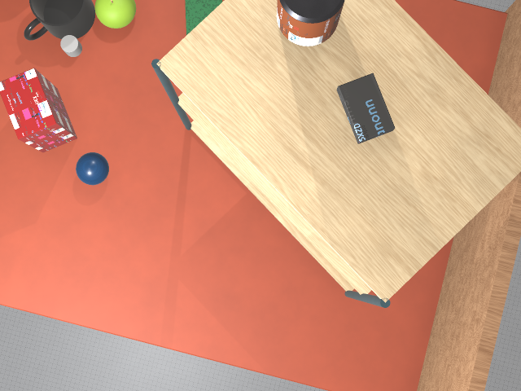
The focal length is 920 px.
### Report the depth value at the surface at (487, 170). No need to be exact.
108 cm

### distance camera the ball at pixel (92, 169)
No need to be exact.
151 cm

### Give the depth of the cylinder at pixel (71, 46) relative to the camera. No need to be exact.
155 cm

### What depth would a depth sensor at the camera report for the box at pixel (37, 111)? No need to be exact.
141 cm

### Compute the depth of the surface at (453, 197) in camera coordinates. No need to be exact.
108 cm

